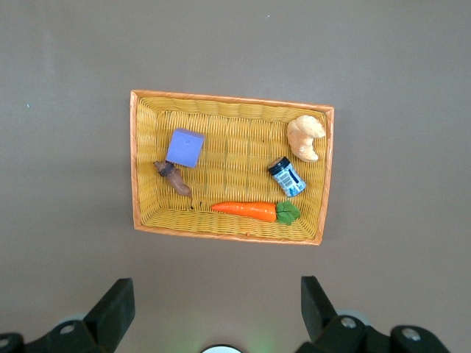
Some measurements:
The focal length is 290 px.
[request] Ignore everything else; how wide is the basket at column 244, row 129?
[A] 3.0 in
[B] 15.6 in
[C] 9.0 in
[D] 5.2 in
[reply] B
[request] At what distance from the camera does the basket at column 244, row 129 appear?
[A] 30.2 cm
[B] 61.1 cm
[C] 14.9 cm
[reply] B
